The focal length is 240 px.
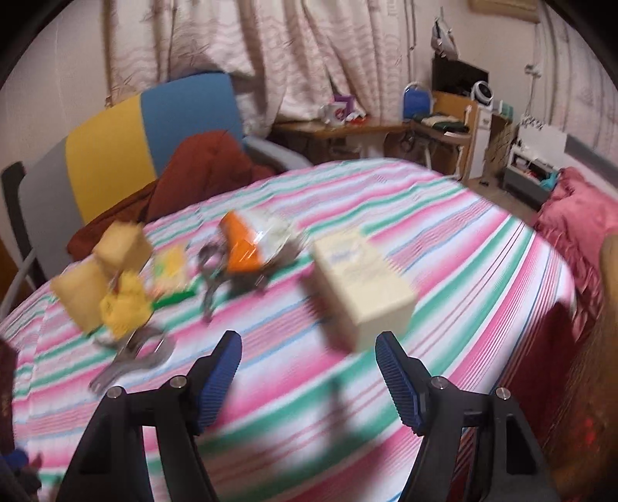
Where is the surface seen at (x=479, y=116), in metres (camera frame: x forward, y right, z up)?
(1.153, 1.320, 1.187)

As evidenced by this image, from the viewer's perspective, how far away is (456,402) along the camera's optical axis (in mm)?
59

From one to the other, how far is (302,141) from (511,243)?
0.935 m

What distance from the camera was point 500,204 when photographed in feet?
4.513

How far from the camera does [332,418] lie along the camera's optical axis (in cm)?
14.1

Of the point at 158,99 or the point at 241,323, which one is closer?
the point at 241,323

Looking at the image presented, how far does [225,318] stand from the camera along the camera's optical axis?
0.711 feet

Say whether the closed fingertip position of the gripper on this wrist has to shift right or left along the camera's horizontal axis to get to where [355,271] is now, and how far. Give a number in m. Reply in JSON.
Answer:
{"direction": "right", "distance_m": 0.035}

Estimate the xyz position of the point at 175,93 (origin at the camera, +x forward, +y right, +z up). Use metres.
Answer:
(0.617, -0.507, 0.686)

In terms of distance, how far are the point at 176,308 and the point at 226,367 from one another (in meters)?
0.179

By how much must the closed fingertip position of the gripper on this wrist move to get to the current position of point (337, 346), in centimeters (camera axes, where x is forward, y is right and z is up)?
(5.6, 2.3, -2.5)

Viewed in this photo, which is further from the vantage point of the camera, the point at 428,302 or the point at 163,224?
the point at 163,224

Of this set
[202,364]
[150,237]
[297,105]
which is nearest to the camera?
[202,364]

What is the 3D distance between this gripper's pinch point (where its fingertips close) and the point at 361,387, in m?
0.068

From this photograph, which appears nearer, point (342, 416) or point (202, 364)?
point (202, 364)

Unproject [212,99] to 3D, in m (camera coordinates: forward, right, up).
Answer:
(0.695, -0.371, 0.673)

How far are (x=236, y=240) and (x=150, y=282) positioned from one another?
15.4 centimetres

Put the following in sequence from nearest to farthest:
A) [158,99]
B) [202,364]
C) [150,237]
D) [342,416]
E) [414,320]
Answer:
[202,364]
[342,416]
[414,320]
[150,237]
[158,99]

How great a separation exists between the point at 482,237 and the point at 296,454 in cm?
35.6

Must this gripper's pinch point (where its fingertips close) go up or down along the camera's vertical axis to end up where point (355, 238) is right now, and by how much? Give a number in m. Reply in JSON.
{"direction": "up", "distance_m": 0.066}

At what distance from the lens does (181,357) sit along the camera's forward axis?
0.185 m

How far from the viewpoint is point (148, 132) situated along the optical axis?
0.628 m

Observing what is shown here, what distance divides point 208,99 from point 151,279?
83.9 centimetres

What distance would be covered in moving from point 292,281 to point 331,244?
6.5 centimetres

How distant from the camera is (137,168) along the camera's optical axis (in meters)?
0.667

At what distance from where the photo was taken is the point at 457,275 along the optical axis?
23.1cm

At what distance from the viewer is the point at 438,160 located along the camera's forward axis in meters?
1.496
